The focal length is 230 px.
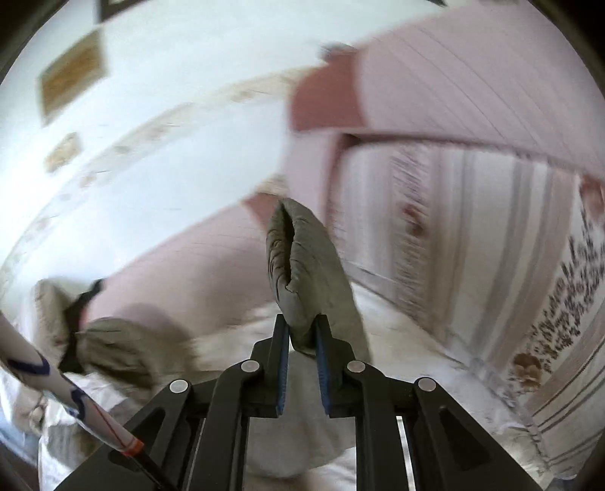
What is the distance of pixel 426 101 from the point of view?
0.694 feet

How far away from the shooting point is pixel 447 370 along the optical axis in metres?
0.29

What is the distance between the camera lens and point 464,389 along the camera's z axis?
10.01 inches

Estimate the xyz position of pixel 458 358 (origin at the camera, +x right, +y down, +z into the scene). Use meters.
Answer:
(0.243, 0.146, 0.270)

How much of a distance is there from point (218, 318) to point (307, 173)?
16.90 inches

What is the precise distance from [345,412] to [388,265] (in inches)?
14.36

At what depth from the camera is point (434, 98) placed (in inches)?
7.84

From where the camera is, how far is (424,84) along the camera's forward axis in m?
0.20

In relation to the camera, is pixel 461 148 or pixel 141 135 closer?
pixel 461 148

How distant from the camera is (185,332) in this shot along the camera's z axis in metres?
0.52

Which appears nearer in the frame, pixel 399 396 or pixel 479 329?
pixel 399 396

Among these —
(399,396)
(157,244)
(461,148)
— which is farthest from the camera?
(157,244)

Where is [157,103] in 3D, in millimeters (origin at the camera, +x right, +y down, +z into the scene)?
(-439, -494, 493)

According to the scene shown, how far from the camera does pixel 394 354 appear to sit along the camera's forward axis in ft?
1.19

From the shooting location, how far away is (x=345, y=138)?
0.45 m

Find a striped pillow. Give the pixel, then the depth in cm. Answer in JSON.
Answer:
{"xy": [492, 246], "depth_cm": 18.0}

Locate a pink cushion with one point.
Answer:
[473,76]

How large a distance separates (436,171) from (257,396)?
29.4cm

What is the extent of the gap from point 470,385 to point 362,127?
1.591 feet
